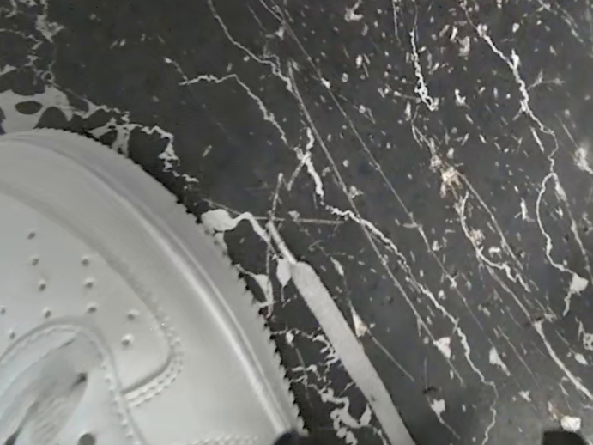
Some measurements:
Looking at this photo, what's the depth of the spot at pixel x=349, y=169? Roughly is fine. 21 cm
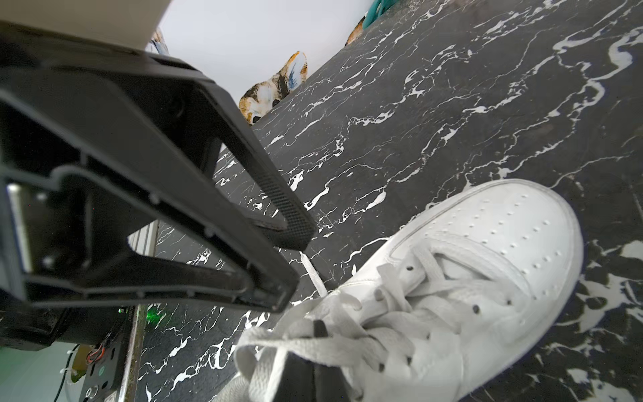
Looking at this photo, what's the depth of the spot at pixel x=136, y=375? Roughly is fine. 29 cm
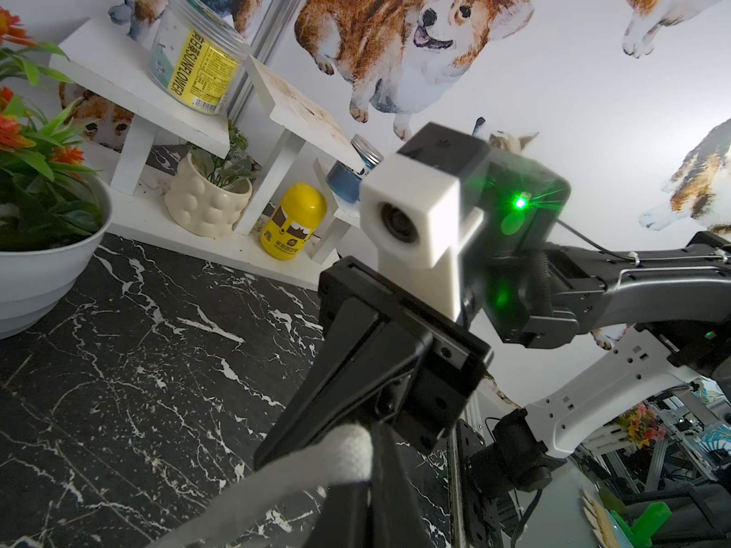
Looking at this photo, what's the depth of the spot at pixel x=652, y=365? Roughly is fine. 37 cm
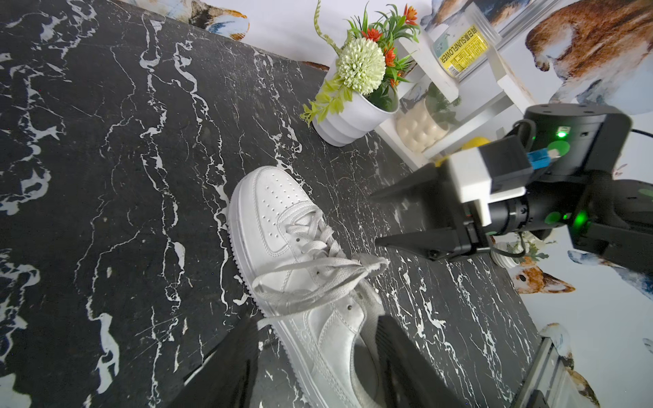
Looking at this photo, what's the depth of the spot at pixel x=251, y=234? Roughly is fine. 24 cm
